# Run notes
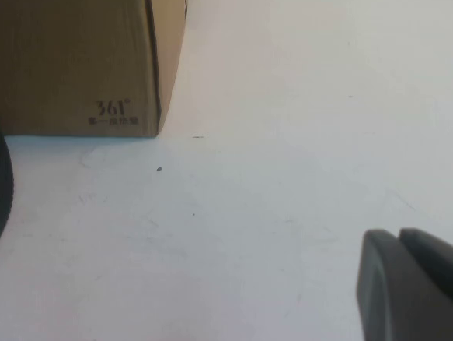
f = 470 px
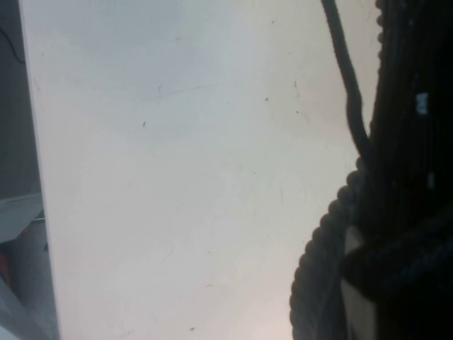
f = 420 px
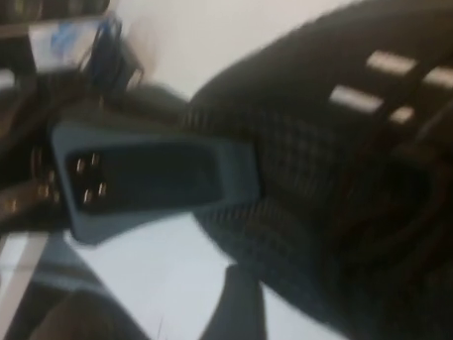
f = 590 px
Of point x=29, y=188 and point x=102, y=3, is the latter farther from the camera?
Yes

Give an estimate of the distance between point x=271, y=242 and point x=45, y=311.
115.4 cm

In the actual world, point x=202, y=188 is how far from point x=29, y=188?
6.8 cm

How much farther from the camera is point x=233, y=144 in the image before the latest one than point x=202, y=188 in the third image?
10.7 cm

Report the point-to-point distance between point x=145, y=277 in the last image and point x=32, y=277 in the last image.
47.3 cm

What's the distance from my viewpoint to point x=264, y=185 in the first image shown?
30.4 cm

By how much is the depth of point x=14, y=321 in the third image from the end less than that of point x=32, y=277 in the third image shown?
86.8 cm

